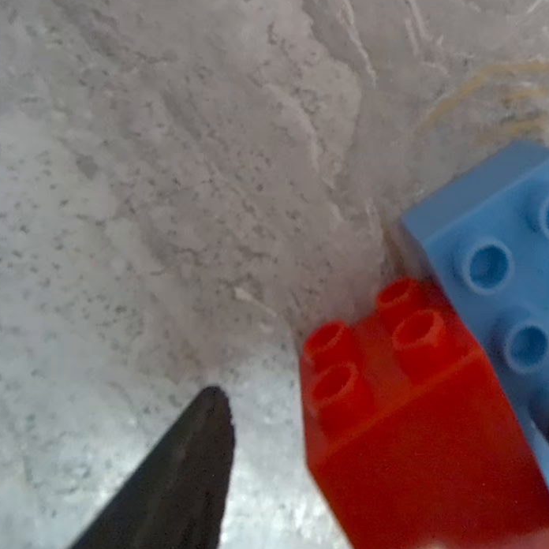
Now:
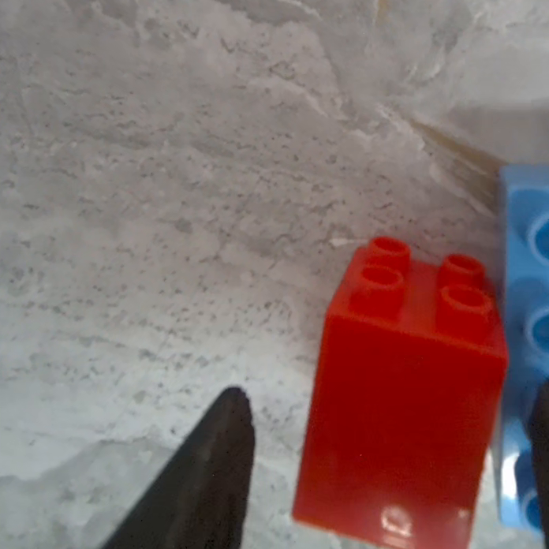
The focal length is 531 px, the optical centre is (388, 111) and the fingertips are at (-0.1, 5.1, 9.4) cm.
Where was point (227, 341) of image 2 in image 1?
[43, 318]
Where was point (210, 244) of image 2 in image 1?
[103, 205]
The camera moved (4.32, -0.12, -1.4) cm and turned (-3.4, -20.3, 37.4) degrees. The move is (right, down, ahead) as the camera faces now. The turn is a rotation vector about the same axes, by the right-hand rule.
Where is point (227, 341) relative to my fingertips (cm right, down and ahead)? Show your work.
Match in image 1: (43, 318)
Lens distortion: small
Without the rotation = (43, 318) rotated by (3.4, 20.3, -37.4) degrees = (416, 356)
Shift in x = 416 − 227 = 189 px
Pixels from centre = 416 − 388 = 28 px
Depth = (focal length × move right − pixels from centre × move ahead) ÷ shift = (531 × 4.32 − 28 × (-1.4)) ÷ 189 = (2293.92 − (-39.2)) ÷ 189 = 2333.12 ÷ 189 = 12.3 cm
Right of the camera ≈ -3.7 cm
Down from the camera ≈ 5.0 cm
From the fingertips = (right, down, depth) − fingertips = (-3.7, 5.0, 12.3) − (-0.1, 5.1, 9.4) = (-3.6, -0.1, 2.9) cm
If I closed now, would that point be between the fingertips? no
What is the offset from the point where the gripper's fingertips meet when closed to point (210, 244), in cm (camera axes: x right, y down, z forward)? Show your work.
Match in image 1: (103, 205)
Lens distortion: small
Without the rotation = (103, 205) rotated by (3.4, 20.3, -37.4) degrees = (395, 249)
Shift in x = 395 − 210 = 185 px
Pixels from centre = 395 − 388 = 7 px
Depth = (focal length × move right − pixels from centre × move ahead) ÷ shift = (531 × 4.32 − 7 × (-1.4)) ÷ 185 = (2293.92 − (-9.8)) ÷ 185 = 2303.72 ÷ 185 = 12.5 cm
Right of the camera ≈ -4.2 cm
Down from the camera ≈ 2.9 cm
From the fingertips = (right, down, depth) − fingertips = (-4.2, 2.9, 12.5) − (-0.1, 5.1, 9.4) = (-4.1, -2.2, 3.1) cm
If I closed now, would that point be between the fingertips? no
